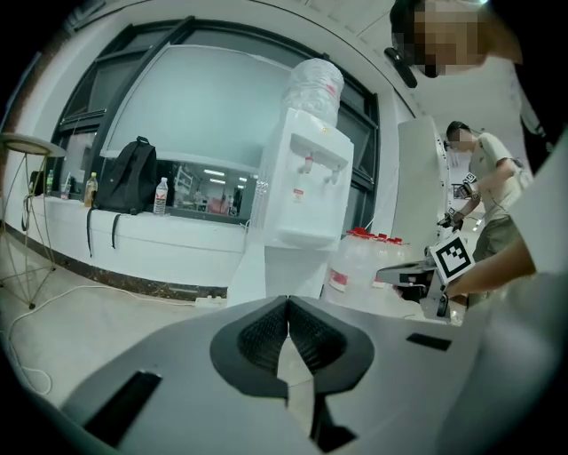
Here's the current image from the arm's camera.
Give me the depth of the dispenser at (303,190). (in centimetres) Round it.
43 centimetres
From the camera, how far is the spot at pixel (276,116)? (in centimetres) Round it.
93 centimetres
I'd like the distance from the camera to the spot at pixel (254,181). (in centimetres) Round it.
96 centimetres
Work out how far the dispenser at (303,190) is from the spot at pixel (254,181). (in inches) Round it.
25 inches
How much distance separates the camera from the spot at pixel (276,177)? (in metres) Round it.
0.36 metres
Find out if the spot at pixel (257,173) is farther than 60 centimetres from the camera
yes
